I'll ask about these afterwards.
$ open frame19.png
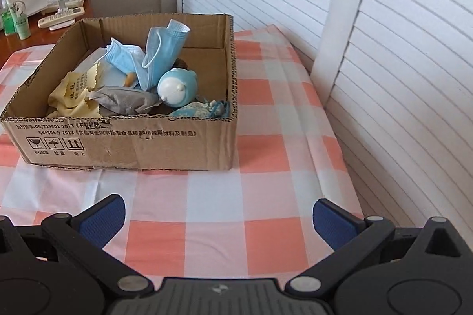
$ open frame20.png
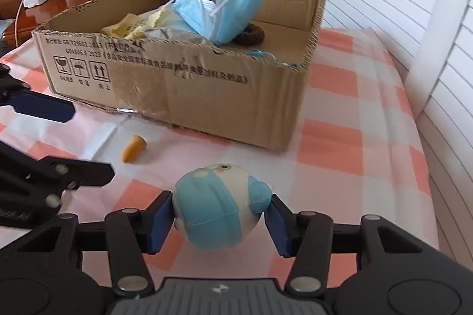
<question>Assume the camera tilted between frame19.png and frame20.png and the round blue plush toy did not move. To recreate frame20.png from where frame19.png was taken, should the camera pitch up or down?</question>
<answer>up</answer>
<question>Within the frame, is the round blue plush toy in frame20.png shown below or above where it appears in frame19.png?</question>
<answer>below</answer>
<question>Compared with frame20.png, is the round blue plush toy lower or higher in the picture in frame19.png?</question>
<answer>higher</answer>
